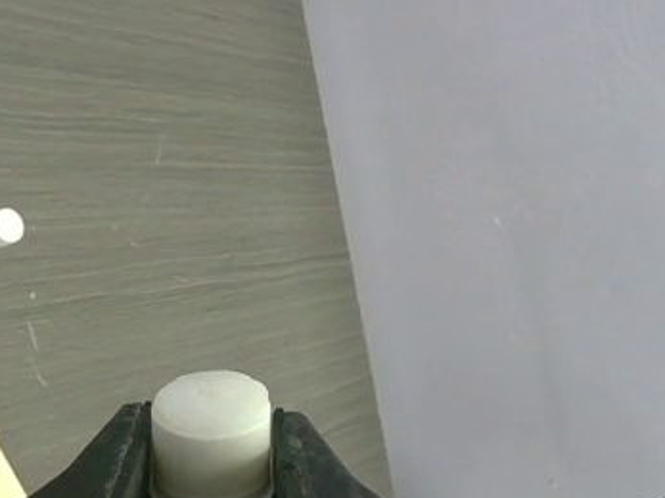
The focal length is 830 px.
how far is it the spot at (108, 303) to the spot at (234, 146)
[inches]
It's about 8.0 in.

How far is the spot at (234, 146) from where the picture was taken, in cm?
Depth: 67.6 cm.

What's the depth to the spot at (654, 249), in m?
Its depth is about 0.692 m.

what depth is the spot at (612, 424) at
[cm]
About 70.8 cm.

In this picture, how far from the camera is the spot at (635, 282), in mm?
Approximately 699 mm.

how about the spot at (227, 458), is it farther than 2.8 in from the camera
yes

